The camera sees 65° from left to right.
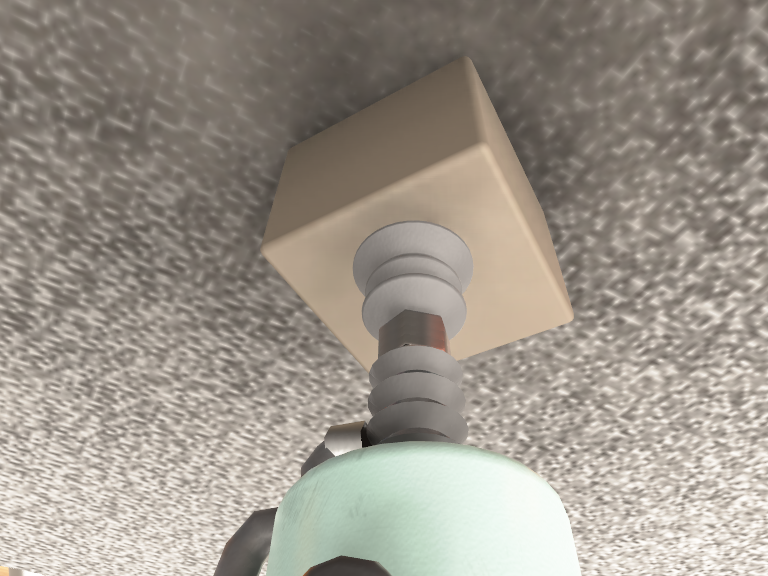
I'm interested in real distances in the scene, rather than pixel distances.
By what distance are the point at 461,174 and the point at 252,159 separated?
0.266ft

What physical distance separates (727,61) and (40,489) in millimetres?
362

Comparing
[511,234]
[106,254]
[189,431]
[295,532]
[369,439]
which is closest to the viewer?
[295,532]

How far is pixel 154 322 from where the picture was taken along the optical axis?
0.767ft

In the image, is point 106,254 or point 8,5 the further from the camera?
point 106,254

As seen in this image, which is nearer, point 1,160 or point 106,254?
point 1,160

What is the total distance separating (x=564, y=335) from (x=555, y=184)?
0.230ft

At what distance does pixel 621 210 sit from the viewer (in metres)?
0.194

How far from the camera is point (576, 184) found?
18.8 cm

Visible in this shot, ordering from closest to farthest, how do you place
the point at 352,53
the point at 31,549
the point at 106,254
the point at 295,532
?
the point at 295,532, the point at 352,53, the point at 106,254, the point at 31,549

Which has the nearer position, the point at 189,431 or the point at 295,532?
the point at 295,532

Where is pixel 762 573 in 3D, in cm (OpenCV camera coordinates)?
(23.3, 17.6, 37.0)

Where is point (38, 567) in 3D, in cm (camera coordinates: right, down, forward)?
(-22.4, 18.2, 39.0)

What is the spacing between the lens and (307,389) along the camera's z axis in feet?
0.852

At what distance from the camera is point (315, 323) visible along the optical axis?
23.2 centimetres

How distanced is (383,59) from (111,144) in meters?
0.087

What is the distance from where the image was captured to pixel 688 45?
6.24 inches

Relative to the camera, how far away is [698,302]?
0.220 m

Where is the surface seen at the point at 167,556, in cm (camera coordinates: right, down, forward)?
(-13.5, 16.7, 37.5)

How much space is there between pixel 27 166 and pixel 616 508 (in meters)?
0.313

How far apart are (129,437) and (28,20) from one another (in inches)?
7.64

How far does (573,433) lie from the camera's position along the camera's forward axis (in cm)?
27.7

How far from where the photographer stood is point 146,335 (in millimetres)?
239
